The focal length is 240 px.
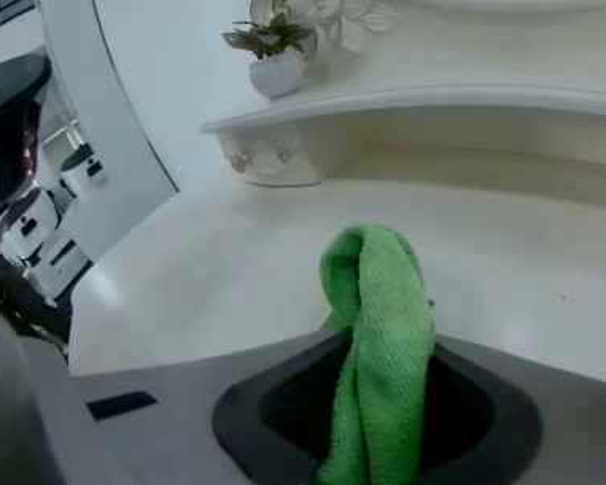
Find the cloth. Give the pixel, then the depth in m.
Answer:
[377,337], 0.082 m

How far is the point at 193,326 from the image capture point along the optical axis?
183 mm

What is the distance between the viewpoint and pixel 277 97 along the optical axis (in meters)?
0.248

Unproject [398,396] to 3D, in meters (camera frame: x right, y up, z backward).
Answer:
(0.030, -0.057, -0.075)

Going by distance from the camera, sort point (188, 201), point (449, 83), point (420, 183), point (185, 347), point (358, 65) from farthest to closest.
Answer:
1. point (188, 201)
2. point (358, 65)
3. point (420, 183)
4. point (185, 347)
5. point (449, 83)

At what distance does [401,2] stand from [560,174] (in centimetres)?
22.9

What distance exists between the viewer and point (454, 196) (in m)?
0.165

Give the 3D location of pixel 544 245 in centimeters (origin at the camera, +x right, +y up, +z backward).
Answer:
(14.6, -0.7, -9.9)

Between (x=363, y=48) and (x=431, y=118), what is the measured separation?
11.3cm

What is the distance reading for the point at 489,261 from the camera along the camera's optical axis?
115 mm

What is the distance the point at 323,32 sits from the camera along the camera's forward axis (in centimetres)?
22.5

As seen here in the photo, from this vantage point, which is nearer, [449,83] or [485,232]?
[449,83]

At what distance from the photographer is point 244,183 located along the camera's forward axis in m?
0.347

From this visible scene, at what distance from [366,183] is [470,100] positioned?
5.37 inches

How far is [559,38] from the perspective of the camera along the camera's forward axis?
0.251 ft

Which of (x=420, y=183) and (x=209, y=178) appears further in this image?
(x=209, y=178)

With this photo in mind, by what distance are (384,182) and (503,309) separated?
0.160m

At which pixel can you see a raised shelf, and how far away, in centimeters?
[514, 115], 14.8 centimeters

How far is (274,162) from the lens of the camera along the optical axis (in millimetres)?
263
